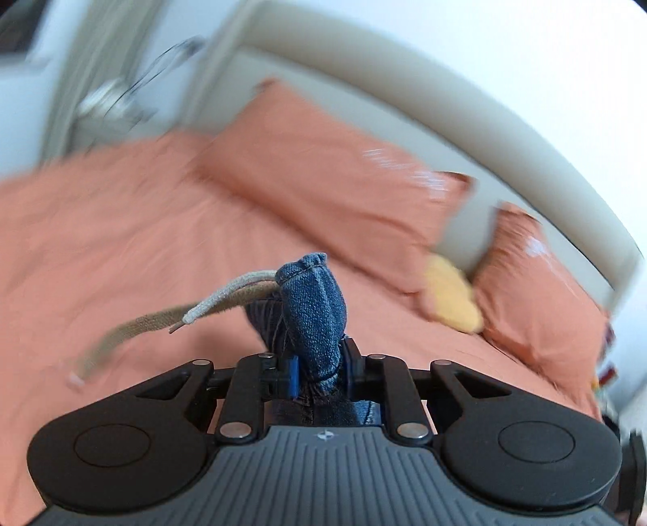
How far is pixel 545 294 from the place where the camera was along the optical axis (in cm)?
65.4

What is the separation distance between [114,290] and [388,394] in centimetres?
34.2

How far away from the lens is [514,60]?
2.148ft

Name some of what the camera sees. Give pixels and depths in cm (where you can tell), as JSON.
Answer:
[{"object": "beige drawstring", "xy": [201, 311]}, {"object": "bed", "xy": [101, 242], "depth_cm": 32.5}, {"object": "beige headboard", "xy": [464, 121], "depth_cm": 72.9}]

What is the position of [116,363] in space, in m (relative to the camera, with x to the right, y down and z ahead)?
(-0.202, 0.090, 0.228)

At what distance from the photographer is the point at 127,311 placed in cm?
28.1

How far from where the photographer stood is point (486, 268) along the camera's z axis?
751 mm

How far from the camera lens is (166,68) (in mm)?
867

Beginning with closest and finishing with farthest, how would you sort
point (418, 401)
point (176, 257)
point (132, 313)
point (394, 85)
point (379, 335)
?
point (418, 401), point (132, 313), point (176, 257), point (379, 335), point (394, 85)

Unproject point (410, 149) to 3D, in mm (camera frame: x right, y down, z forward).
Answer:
(238, -333, 767)

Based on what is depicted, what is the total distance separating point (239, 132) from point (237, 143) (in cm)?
3.1

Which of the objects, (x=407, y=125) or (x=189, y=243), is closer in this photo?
(x=189, y=243)

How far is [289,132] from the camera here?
2.089 feet

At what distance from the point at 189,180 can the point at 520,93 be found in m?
1.01

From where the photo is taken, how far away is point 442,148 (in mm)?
762

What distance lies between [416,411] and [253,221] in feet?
1.83

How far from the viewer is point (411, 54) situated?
68.2 centimetres
